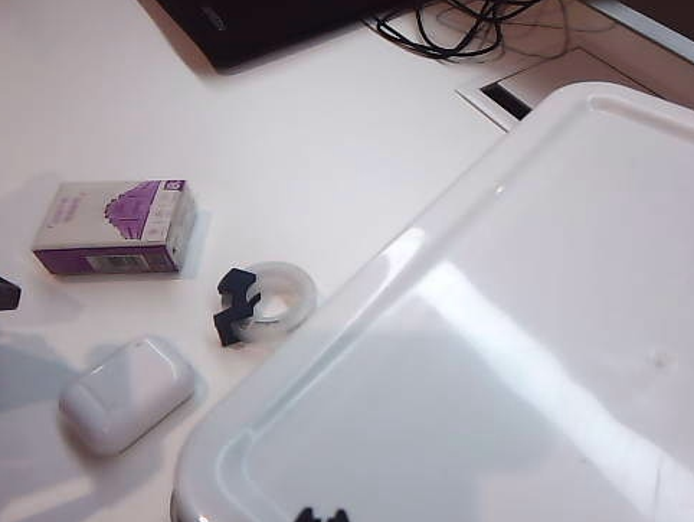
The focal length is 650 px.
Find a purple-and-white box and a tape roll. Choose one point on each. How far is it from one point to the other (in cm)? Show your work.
Purple-and-white box: at (105, 227), depth ≈ 36.1 cm
Tape roll: at (284, 283), depth ≈ 35.1 cm
Offset in the image plane ≈ 10.4 cm
Depth offset = 36.1 - 35.1 = 1.0 cm
Straight-line distance = √(offset in the image plane² + depth offset²) = √(10.4² + 1.0²) = 10.4 cm
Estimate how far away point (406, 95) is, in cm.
47.4
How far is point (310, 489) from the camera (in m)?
0.130
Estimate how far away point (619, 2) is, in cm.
50.1
